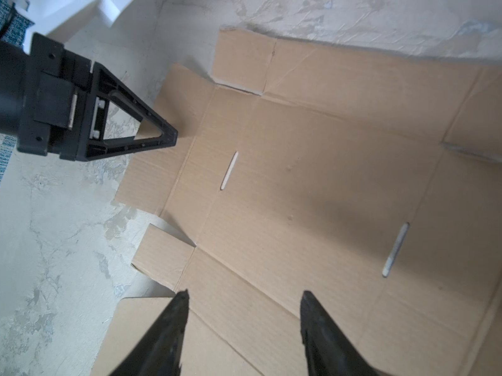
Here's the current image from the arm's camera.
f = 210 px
claw alignment to the cardboard at (344, 169):
right 3.3 in, up 0.9 in
tool tip to the cardboard at (344, 169) along axis:
3.8 in
